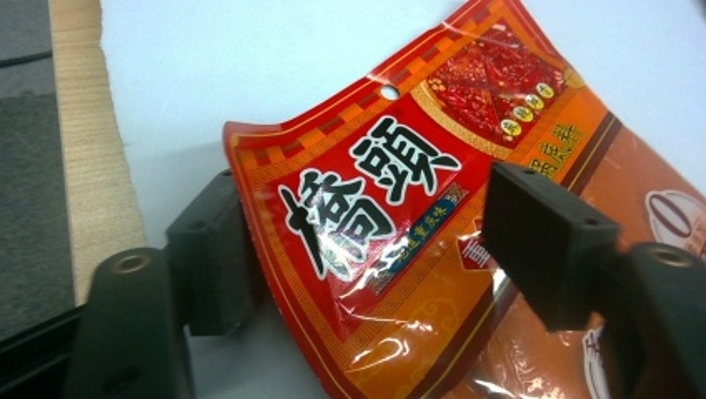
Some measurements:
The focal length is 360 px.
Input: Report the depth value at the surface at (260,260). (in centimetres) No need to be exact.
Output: 8
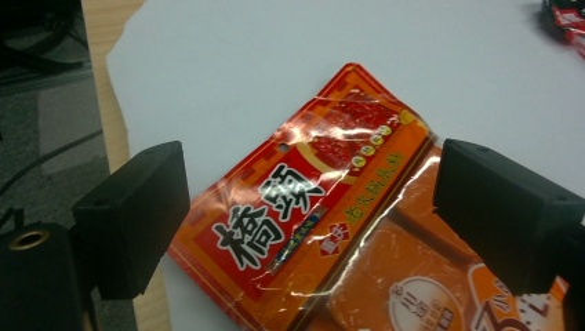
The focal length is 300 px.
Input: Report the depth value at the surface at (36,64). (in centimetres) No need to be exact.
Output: 116
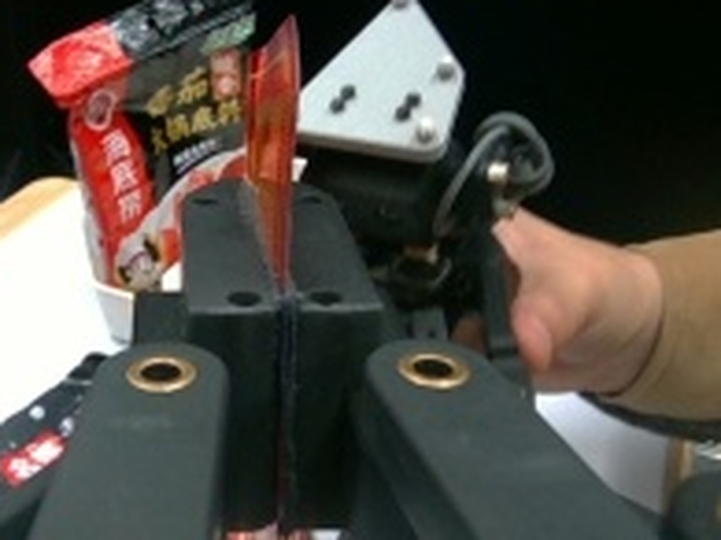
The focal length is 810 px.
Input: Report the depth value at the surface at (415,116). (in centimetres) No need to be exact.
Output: 25
